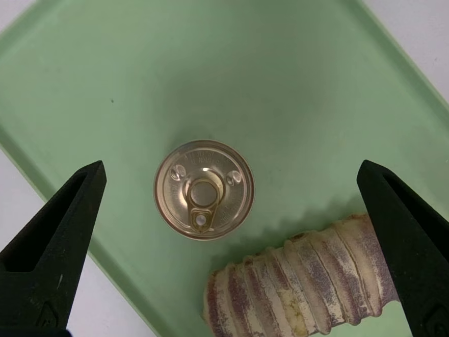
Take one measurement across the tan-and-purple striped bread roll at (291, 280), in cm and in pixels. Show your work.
Actual span ≈ 6.0 cm
Endpoints: (279, 247), (310, 334)
Apparent span = √((310 - 279)² + (334 - 247)²) = 92 px
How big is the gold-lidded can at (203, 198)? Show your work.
Actual span ≈ 6.6 cm
Endpoints: (203, 140), (203, 239)
Apparent span = 239 - 140 = 99 px
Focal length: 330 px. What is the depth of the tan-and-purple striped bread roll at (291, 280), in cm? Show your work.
Depth = focal length × actual span / apparent span = 330 × 6.0 / 92 = 21.5 cm
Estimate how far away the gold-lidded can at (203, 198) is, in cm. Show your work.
Depth = focal length × actual span / apparent span = 330 × 6.6 / 99 = 22.0 cm
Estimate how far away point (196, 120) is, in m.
0.251
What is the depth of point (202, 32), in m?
0.248
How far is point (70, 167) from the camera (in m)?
0.258
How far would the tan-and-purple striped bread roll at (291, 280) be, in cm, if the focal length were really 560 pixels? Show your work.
Depth = focal length × actual span / apparent span = 560 × 6.0 / 92 = 36.5 cm
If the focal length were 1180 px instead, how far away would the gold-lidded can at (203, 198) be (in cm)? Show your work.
Depth = focal length × actual span / apparent span = 1180 × 6.6 / 99 = 78.7 cm
